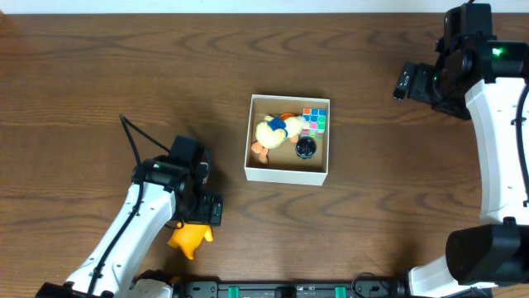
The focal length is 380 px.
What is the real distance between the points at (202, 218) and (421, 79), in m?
0.47
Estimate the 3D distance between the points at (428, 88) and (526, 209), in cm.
28.2
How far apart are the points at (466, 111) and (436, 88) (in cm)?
8.6
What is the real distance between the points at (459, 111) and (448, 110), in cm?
1.8
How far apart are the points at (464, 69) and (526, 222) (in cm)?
19.9
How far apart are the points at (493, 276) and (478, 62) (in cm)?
26.3
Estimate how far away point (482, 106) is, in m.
0.47
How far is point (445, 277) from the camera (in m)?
0.55
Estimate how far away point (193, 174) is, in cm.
67.5
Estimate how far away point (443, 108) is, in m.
0.65
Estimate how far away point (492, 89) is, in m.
0.46
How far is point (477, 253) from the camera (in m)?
0.43
